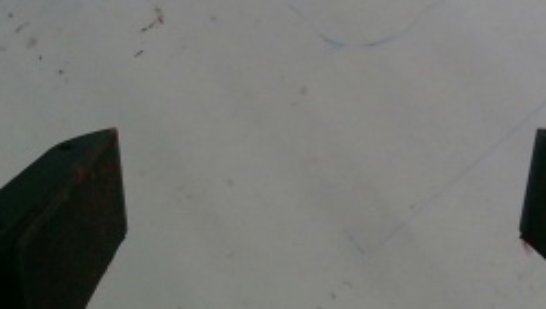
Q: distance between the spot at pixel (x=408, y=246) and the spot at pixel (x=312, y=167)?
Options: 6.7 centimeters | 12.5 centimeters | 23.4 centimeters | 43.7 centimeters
6.7 centimeters
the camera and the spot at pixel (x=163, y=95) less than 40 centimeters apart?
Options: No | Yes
Yes
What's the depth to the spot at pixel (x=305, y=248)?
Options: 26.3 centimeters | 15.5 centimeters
26.3 centimeters
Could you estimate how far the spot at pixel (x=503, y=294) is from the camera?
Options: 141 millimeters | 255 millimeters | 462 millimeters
255 millimeters
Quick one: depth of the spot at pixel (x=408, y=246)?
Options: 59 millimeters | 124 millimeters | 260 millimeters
260 millimeters
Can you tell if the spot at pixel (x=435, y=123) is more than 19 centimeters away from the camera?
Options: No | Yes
Yes
